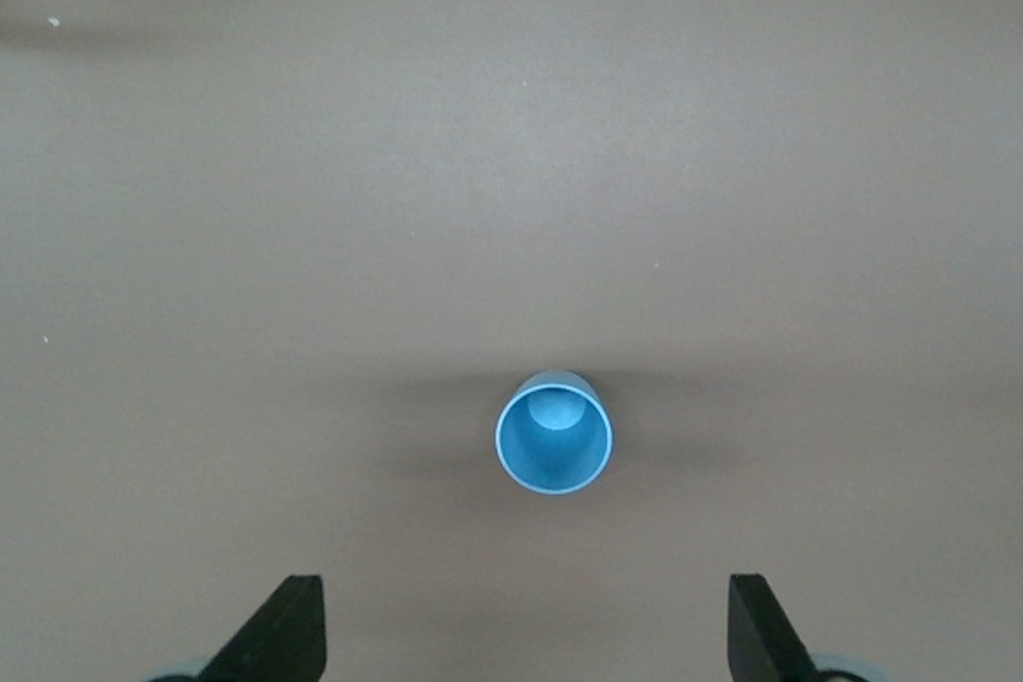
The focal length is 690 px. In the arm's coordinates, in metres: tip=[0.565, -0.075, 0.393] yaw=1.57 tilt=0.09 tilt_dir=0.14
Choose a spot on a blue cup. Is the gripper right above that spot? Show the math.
Blue cup: at (553, 429)
Going straight down, the gripper lands at: (552, 322)
Gap right in the image ≈ -0.003 m
Gap up in the image ≈ -0.090 m
Image right, in the arm's axes = (cos(yaw), sin(yaw)) = (cos(1.57), sin(1.57)) = (0.001, 1.000)
Image up, in the arm's axes = (-sin(yaw), cos(yaw)) = (-1.000, 0.001)
Move = gap right × image right + gap up × image up = -0.003 × (0.001, 1.000) + (-0.090) × (-1.000, 0.001) = (0.090, -0.003) m
New position = tip + move = (0.565, -0.075) + (0.090, -0.003) = (0.655, -0.078) m
Length of the move = √(0.090² + (-0.003)²) = 0.090 m
Lined up (within 0.02 m)? 0.090 ≥ 0.02, so no
